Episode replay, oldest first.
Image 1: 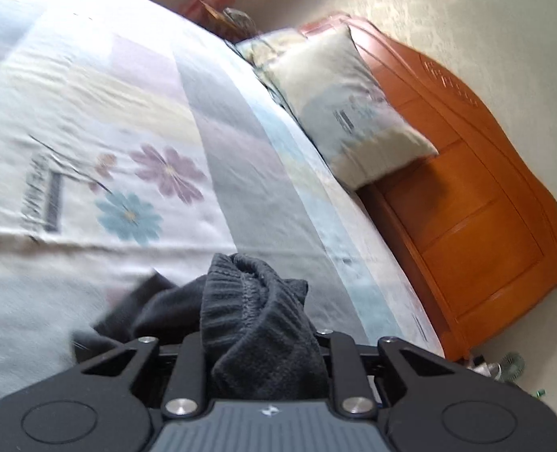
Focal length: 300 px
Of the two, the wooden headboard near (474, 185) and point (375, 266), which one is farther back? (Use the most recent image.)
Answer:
wooden headboard near (474, 185)
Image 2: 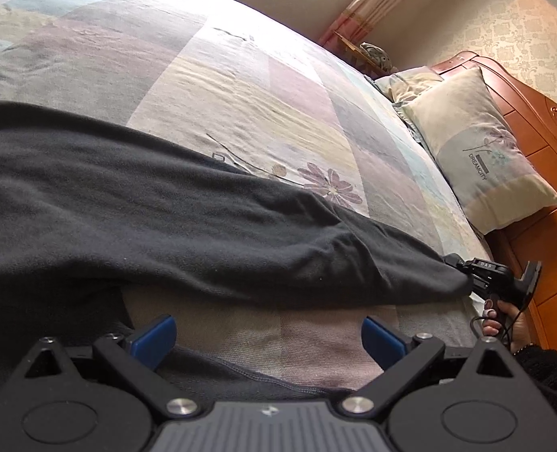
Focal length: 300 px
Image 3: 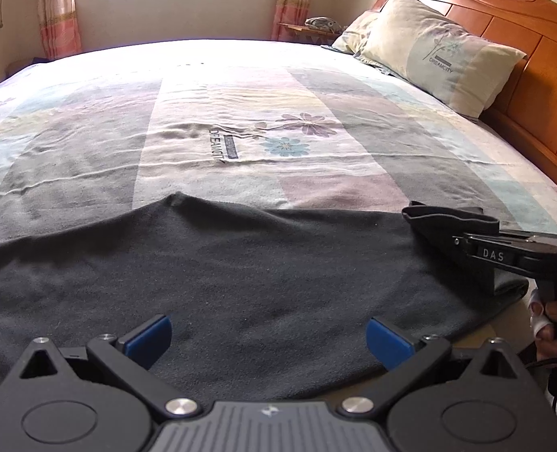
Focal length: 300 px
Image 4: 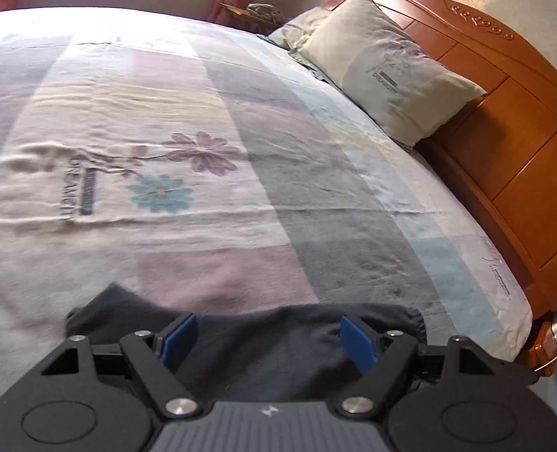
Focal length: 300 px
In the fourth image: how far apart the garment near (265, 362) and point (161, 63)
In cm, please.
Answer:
63.7
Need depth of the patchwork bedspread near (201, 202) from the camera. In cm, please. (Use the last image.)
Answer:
33.1
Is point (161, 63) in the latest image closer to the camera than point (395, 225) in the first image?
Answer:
yes
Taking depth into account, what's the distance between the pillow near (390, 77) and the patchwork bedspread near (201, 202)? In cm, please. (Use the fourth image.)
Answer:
80.5
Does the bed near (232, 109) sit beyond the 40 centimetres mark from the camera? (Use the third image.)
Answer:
yes
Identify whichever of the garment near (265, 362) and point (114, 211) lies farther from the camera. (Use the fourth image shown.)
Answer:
point (114, 211)
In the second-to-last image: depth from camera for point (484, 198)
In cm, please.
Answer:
43.3
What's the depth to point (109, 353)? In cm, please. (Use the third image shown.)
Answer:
7.2
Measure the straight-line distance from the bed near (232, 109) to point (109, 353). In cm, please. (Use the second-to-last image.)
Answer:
51.9
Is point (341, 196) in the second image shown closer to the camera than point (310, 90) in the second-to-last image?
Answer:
yes
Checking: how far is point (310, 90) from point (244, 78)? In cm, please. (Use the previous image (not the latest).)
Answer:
16.9
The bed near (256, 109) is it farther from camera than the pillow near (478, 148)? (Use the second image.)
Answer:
no
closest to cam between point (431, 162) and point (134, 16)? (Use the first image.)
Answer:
point (134, 16)
